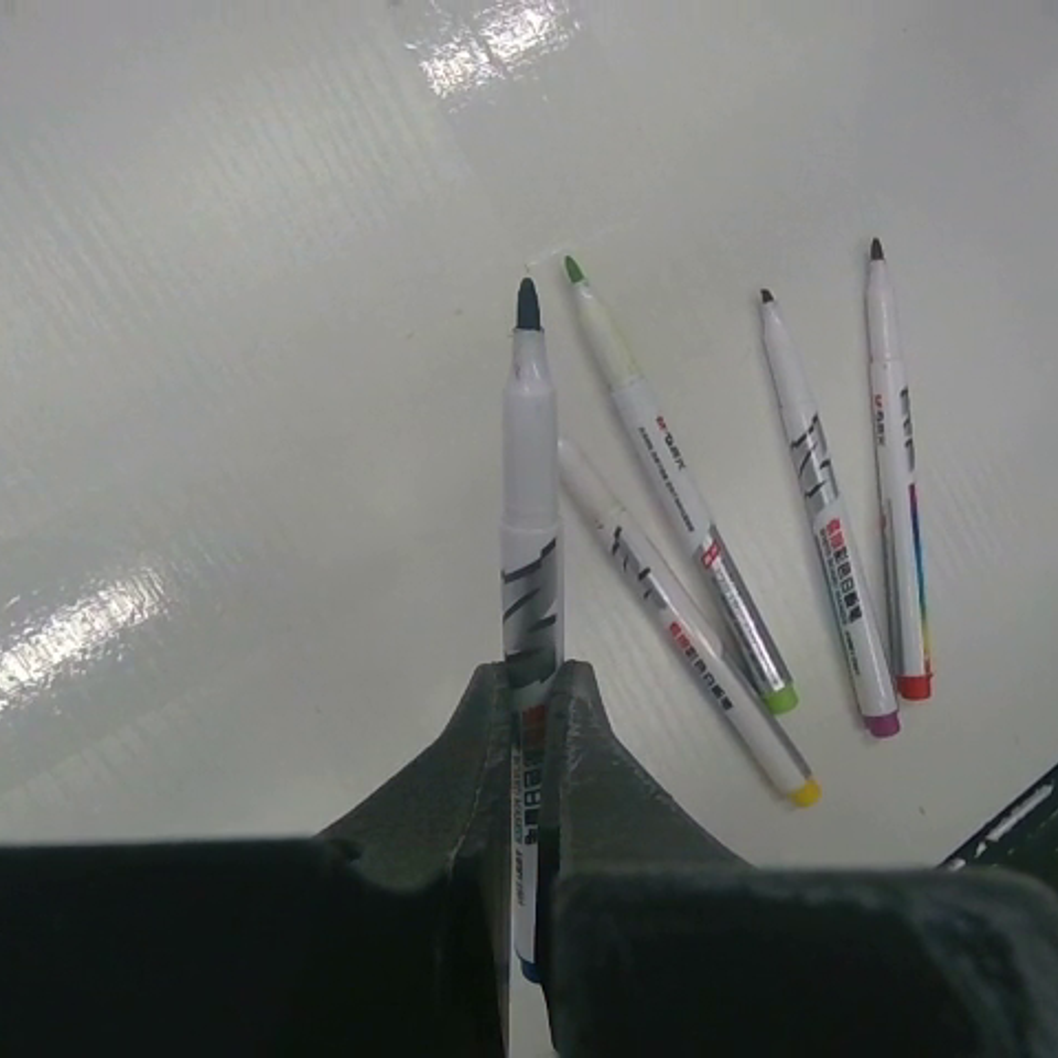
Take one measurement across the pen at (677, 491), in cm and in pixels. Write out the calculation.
Actual size ~ 13.5 cm
Edge pixels: (566, 259), (784, 712)
Size in the image = sqrt((784 - 566)**2 + (712 - 259)**2) = 503 px
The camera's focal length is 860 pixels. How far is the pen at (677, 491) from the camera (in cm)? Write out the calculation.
Distance from the camera = focal length * actual size / size in the image = 860 * 13.5 / 503 = 23.1 cm
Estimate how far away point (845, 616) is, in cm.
24.4
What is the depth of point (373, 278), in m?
0.21
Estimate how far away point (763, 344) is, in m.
0.24
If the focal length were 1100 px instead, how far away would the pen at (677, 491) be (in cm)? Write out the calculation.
Distance from the camera = focal length * actual size / size in the image = 1100 * 13.5 / 503 = 29.5 cm
